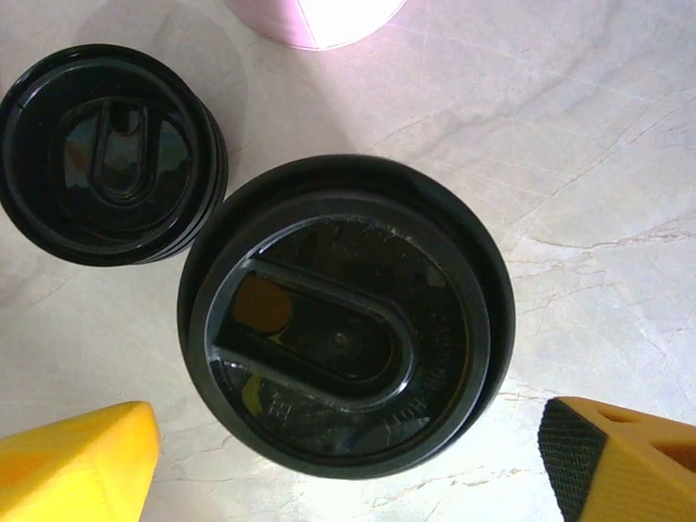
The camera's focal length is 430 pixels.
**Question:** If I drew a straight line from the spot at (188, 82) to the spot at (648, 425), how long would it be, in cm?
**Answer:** 22 cm.

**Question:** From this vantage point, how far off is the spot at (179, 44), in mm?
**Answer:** 207 mm.

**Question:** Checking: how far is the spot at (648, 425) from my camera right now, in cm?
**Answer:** 7 cm.

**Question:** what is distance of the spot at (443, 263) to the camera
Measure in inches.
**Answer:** 4 in.

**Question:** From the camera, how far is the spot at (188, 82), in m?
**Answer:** 0.21 m.

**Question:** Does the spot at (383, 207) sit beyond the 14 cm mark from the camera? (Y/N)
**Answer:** N.

